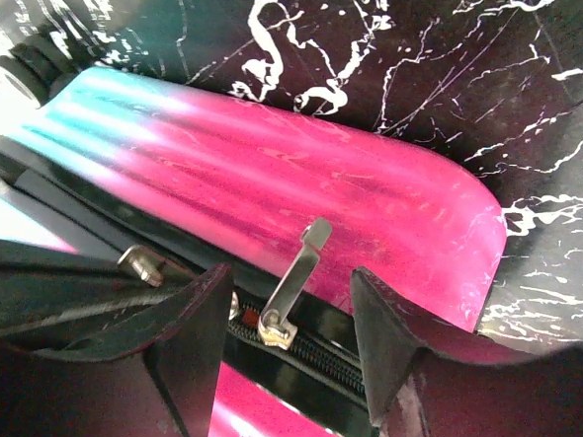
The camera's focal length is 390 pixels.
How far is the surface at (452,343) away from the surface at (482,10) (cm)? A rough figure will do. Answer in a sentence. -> They're about 12 cm apart.
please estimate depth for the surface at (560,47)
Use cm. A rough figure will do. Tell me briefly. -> Roughly 12 cm.
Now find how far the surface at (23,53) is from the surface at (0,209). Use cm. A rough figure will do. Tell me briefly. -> Around 19 cm, point to point.
